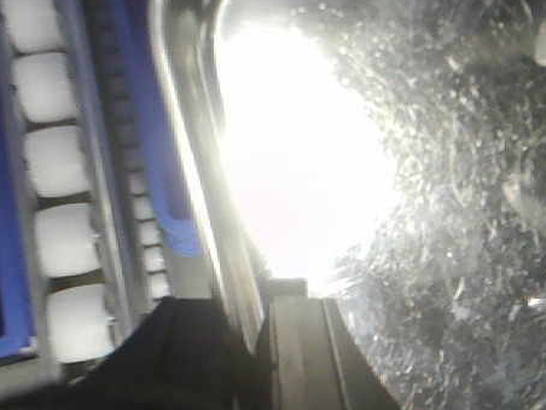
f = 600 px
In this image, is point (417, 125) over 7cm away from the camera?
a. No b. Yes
b. Yes
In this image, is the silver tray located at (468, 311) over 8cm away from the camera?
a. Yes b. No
a. Yes
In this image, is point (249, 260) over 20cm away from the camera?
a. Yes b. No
b. No
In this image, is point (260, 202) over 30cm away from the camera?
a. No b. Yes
a. No
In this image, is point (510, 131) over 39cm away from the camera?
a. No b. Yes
a. No
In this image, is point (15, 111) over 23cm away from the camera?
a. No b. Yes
b. Yes
